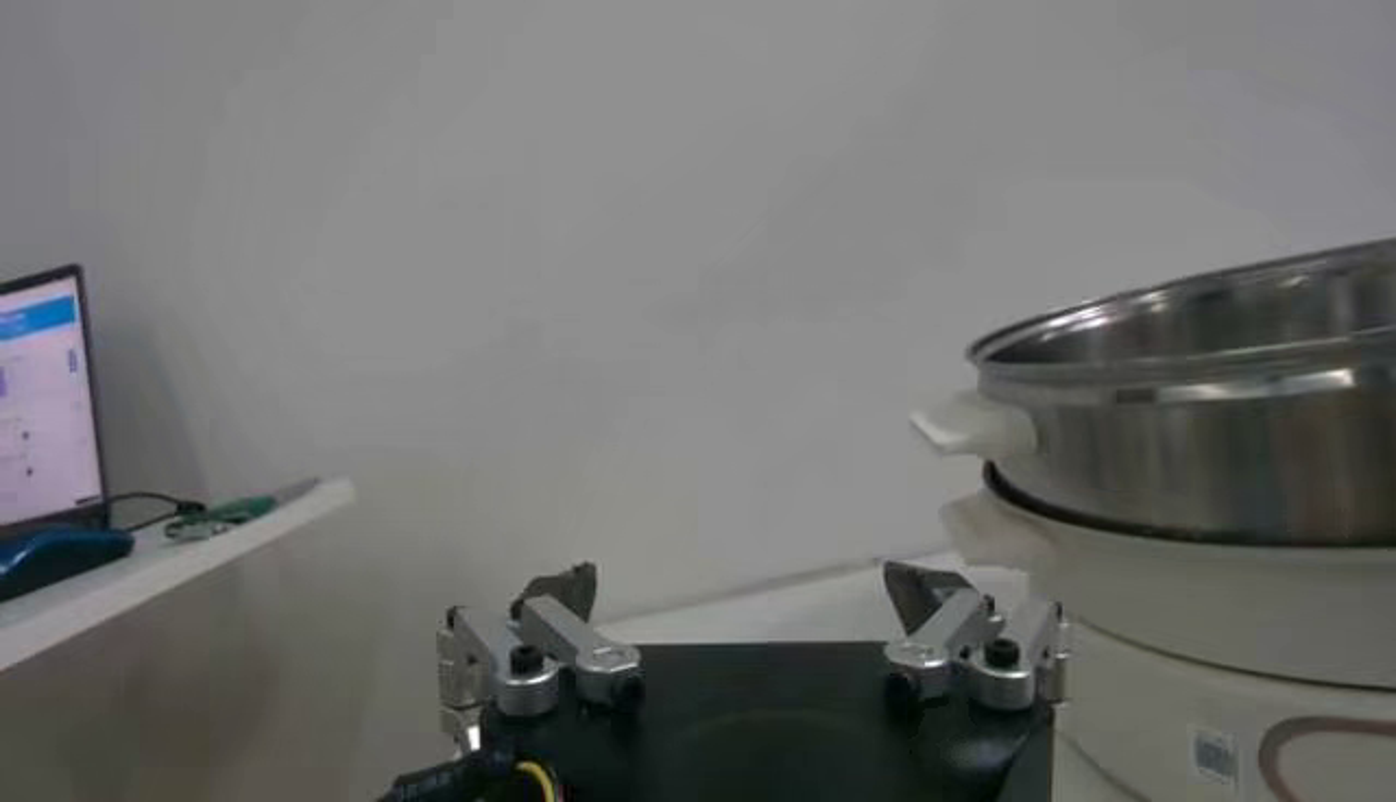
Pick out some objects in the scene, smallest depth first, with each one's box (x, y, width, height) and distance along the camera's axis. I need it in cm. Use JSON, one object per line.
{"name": "stainless steel steamer pot", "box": [914, 240, 482, 307], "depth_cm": 24.6}
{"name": "white electric cooker", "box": [942, 490, 454, 312], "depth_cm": 28.6}
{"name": "blue computer mouse", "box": [0, 527, 135, 75], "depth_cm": 44.2}
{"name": "laptop", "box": [0, 266, 107, 272], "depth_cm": 65.3}

